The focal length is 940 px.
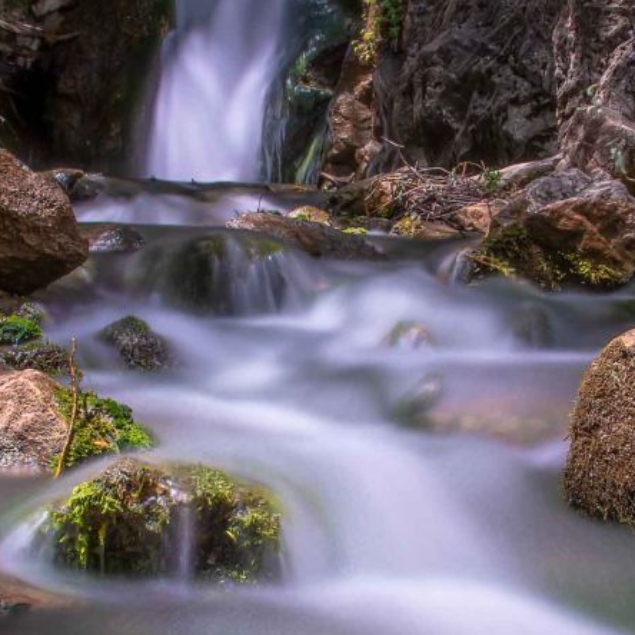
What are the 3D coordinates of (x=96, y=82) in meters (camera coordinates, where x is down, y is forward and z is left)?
(-3.44, 14.00, 3.24)

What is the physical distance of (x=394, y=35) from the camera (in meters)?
12.1

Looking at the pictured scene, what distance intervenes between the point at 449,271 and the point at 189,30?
925 cm

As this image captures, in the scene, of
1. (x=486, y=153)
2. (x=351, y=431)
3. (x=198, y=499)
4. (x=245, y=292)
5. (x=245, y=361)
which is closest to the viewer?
(x=198, y=499)

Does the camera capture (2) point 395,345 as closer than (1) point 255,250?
Yes

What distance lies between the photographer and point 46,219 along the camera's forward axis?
18.2 feet

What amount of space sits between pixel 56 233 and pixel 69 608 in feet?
10.8

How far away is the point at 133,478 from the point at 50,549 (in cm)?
35

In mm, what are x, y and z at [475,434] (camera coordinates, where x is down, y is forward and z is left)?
(505, 4076, -684)

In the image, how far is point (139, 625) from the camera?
8.75ft

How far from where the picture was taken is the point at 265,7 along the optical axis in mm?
14941

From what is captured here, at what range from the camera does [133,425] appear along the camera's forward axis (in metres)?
3.98

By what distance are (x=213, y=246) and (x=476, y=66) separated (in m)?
5.08

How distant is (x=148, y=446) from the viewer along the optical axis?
3855 mm

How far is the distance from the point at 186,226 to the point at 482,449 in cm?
469

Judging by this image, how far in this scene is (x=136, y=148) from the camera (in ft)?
45.2

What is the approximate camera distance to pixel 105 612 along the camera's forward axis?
8.95ft

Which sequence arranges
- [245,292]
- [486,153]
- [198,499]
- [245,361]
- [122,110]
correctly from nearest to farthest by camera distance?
1. [198,499]
2. [245,361]
3. [245,292]
4. [486,153]
5. [122,110]

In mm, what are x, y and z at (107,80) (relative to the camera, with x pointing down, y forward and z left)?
(-3481, 14062, 3087)

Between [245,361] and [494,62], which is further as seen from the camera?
[494,62]

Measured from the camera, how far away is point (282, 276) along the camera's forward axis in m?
6.60

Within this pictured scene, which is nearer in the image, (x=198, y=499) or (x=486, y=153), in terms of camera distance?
(x=198, y=499)

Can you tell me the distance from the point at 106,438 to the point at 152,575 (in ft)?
3.19
